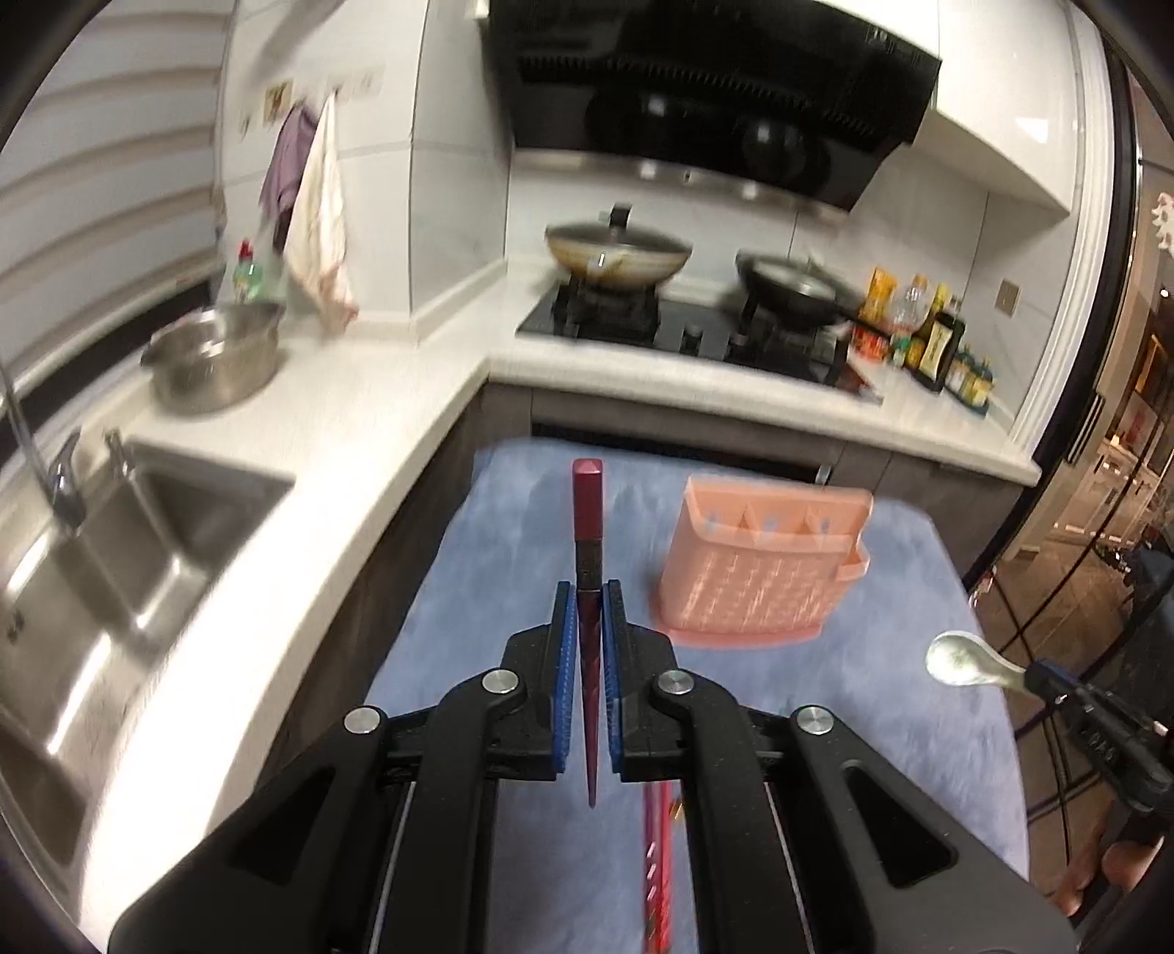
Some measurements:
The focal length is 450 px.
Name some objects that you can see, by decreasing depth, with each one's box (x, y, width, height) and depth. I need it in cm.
black gas stove: [518, 280, 363, 124]; 93.6 cm
black wok: [736, 252, 111, 80]; 79.9 cm
stainless steel pot: [545, 205, 147, 85]; 76.7 cm
white towel: [284, 93, 74, 240]; 56.4 cm
pink plastic utensil holder: [657, 477, 216, 171]; 33.0 cm

